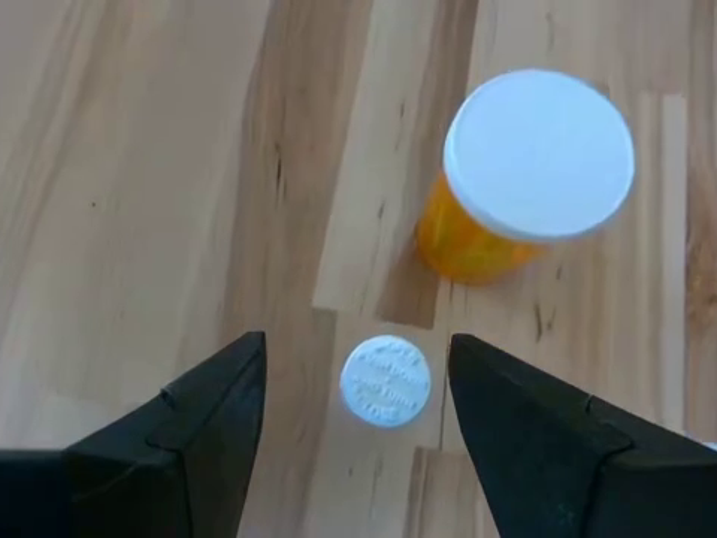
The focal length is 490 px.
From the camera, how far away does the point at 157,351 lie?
0.165m

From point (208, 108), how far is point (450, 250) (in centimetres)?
11.3

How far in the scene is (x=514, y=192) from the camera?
0.385 ft

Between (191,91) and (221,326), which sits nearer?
(221,326)

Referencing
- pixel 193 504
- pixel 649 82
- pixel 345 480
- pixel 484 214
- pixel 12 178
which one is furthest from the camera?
pixel 649 82

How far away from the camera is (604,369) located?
0.568 feet

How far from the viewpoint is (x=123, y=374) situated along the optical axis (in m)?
0.163

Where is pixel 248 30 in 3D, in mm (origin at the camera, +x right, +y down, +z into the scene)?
(-47, -101, 203)

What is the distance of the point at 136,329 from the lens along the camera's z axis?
16.7 centimetres

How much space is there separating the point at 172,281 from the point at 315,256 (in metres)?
0.053

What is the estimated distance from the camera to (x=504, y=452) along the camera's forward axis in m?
0.083

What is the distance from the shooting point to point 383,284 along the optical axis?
0.580ft

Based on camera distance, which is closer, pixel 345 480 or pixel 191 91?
pixel 345 480

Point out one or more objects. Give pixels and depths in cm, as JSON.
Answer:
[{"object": "wide white cap", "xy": [528, 171], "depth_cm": 11.8}]

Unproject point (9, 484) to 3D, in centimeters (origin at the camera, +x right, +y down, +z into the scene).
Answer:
(-2.5, 1.5, 3.2)

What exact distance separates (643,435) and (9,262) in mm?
200

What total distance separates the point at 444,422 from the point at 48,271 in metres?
0.153

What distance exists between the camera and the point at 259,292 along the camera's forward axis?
17.3 cm
